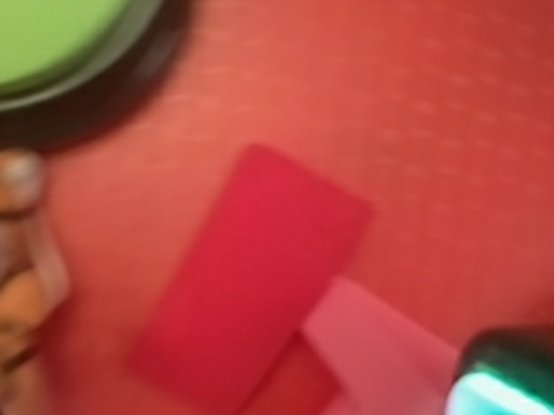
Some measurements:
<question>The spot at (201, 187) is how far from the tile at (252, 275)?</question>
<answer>My estimate is 0.027 m.</answer>
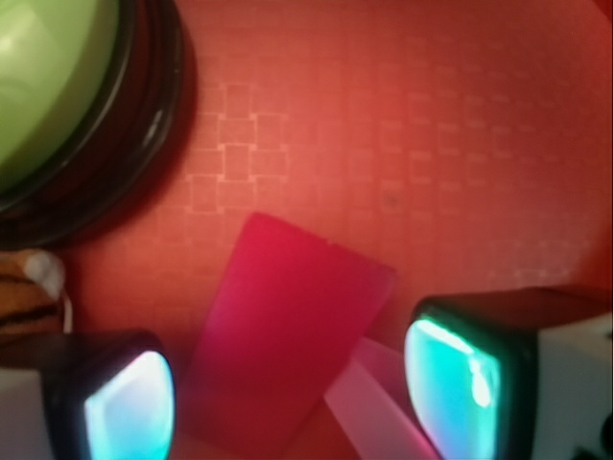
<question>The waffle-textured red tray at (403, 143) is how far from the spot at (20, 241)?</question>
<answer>My estimate is 0.099 m.</answer>
